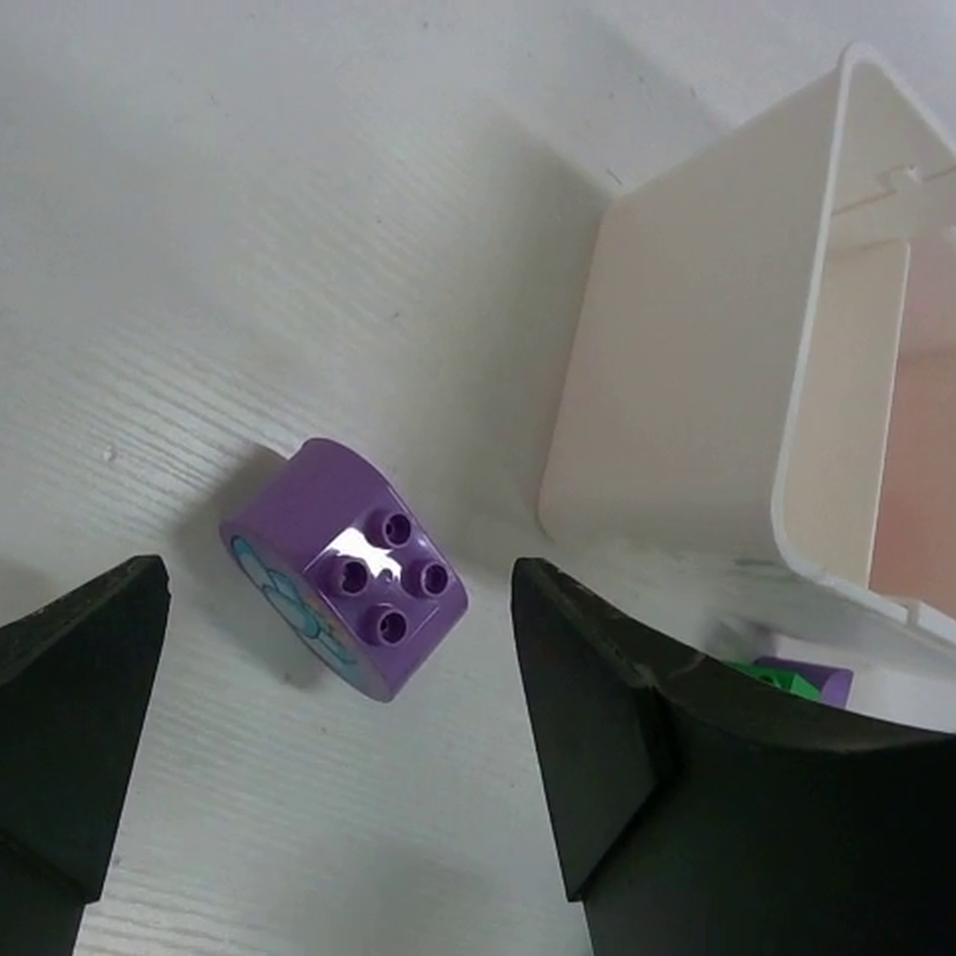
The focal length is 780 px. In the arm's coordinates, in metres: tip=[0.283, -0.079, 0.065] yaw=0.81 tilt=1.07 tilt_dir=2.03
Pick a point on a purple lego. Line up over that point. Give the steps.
Purple lego: pixel (327, 538)
Spot straight below the gripper: (289, 571)
Offset right in the picture ≈ 0.007 m
Offset up in the picture ≈ 0.007 m
Picture right, in the arm's axes = (cos(yaw), sin(yaw)) = (cos(0.81), sin(0.81)) = (0.689, 0.724)
Picture up, in the arm's axes = (-sin(yaw), cos(yaw)) = (-0.724, 0.689)
Move = offset right × picture right + offset up × picture up = 0.007 × (0.689, 0.724) + 0.007 × (-0.724, 0.689) = (0.000, 0.010) m
Goal = tip + move = (0.283, -0.079) + (0.000, 0.010) = (0.283, -0.069) m
Length of the move = √(0.000² + 0.010²) = 0.010 m
Lined up before moving (within 0.02 m)? 0.010 < 0.02, so yes
